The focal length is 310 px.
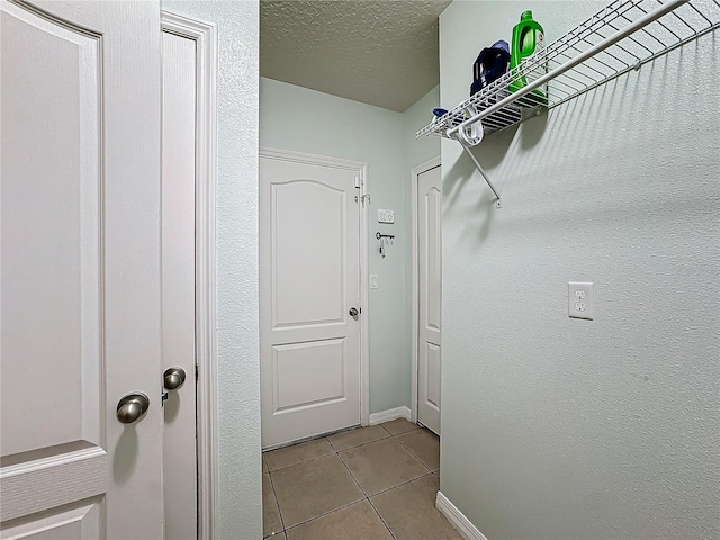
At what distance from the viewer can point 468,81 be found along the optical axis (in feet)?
4.63

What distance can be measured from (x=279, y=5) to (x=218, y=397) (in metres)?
1.81

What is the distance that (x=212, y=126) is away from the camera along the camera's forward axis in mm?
1037

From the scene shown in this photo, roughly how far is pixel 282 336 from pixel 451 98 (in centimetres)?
178

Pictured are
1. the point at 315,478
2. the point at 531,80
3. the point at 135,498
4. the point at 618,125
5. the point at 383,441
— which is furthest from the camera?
the point at 383,441

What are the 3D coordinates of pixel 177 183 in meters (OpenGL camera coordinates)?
(-0.59, 0.28, -1.01)

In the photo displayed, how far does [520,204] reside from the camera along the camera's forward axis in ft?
3.91

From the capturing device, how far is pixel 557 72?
2.42 feet

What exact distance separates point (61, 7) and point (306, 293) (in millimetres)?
1791

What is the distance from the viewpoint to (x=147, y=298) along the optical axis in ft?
2.38

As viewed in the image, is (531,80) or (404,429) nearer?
(531,80)

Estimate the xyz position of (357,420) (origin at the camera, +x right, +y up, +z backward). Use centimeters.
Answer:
(-2, -119, -246)

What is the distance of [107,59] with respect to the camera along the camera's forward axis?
2.25ft

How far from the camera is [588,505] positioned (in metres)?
0.99

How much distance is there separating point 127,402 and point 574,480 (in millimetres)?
1335

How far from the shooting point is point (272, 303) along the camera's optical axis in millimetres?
2166

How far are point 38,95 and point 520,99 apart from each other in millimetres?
1271

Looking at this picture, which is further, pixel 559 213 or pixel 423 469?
pixel 423 469

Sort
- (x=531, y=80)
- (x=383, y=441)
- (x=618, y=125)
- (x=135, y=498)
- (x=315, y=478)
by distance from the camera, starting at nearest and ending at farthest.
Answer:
(x=135, y=498), (x=618, y=125), (x=531, y=80), (x=315, y=478), (x=383, y=441)

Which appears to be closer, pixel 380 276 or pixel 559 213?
pixel 559 213

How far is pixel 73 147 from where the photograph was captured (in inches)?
25.9

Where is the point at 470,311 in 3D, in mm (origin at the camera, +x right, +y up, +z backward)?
(502, -186, -1409)

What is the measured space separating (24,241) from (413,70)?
2143 mm
